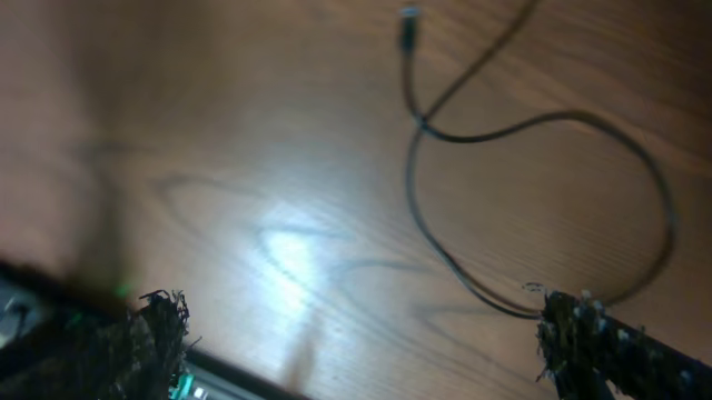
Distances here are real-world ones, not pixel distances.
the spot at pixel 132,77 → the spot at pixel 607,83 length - 451 mm
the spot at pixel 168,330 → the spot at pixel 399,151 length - 283 mm
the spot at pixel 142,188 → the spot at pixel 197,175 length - 66 mm
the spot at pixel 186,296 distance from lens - 403 mm
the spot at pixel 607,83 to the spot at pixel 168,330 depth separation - 225 mm
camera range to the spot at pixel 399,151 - 346 mm
